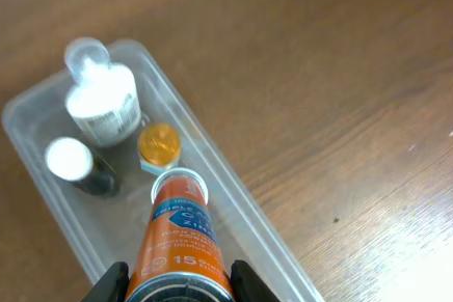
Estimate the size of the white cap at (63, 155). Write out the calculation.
Actual size ≈ 3.4 cm
Edge pixels: (49, 146), (88, 172)
Size in pixels = √((88 - 49)² + (172 - 146)²) = 47 px
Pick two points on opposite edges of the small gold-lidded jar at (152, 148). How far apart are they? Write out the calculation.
Actual size ≈ 3.9 cm
Edge pixels: (138, 148), (180, 148)
Size in pixels = 180 - 138 = 42 px
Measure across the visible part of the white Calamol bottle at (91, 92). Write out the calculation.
Actual size ≈ 5.8 cm
Edge pixels: (67, 97), (135, 84)
Size in pixels = √((135 - 67)² + (97 - 84)²) = 69 px
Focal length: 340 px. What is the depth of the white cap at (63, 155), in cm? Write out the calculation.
Distance from the camera = focal length × actual size / size in pixels = 340 × 3.4 / 47 = 24.6 cm
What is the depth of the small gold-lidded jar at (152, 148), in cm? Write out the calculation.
Distance from the camera = focal length × actual size / size in pixels = 340 × 3.9 / 42 = 31.6 cm
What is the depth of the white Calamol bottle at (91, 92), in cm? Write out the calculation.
Distance from the camera = focal length × actual size / size in pixels = 340 × 5.8 / 69 = 28.6 cm
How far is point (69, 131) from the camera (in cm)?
30.6
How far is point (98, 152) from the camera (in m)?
0.368
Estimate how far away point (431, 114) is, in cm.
39.5
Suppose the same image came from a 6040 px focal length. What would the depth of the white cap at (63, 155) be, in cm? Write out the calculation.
Distance from the camera = focal length × actual size / size in pixels = 6040 × 3.4 / 47 = 436.9 cm
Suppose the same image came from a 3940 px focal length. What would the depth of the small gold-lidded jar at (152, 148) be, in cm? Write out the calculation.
Distance from the camera = focal length × actual size / size in pixels = 3940 × 3.9 / 42 = 365.9 cm
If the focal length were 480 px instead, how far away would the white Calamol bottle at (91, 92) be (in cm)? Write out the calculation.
Distance from the camera = focal length × actual size / size in pixels = 480 × 5.8 / 69 = 40.3 cm
